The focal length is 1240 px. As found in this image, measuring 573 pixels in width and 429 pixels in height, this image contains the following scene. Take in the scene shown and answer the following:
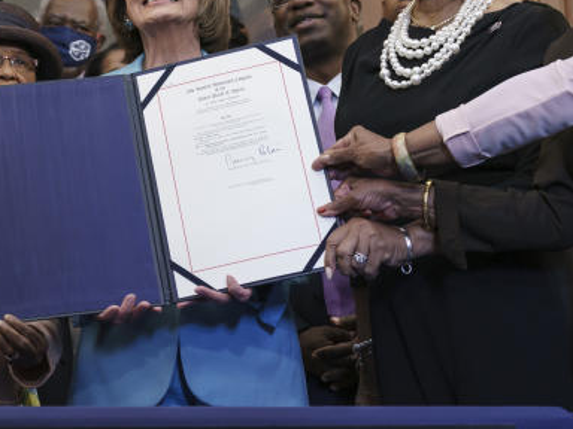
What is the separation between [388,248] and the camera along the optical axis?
2.21m

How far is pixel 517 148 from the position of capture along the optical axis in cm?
232

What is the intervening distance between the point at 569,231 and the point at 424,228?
0.82 feet

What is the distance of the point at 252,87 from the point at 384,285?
46cm

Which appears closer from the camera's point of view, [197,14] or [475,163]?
[475,163]

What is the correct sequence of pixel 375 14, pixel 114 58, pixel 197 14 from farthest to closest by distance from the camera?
1. pixel 375 14
2. pixel 114 58
3. pixel 197 14

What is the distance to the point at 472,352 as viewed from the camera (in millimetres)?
2288

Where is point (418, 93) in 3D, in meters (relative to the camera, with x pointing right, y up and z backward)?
(0.25, 0.23, -2.41)

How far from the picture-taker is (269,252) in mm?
2192

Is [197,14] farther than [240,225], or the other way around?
[197,14]

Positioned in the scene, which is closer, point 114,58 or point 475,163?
point 475,163

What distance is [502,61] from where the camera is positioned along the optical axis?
239cm

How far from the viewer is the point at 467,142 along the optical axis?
2214mm

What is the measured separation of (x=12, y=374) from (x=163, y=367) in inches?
11.8

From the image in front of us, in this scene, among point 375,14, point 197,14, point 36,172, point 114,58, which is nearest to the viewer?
point 36,172

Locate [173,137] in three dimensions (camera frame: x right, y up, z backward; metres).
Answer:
(-0.20, 0.14, -2.21)

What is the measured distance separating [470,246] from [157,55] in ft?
2.73

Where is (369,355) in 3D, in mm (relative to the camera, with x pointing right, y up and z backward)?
(158, -273, -2449)

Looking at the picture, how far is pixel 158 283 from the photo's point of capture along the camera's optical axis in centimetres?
217

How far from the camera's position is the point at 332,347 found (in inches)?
108

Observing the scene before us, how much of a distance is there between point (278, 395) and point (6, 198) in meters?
0.62

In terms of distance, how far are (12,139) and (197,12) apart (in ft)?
2.33

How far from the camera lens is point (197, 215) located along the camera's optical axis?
7.17 ft
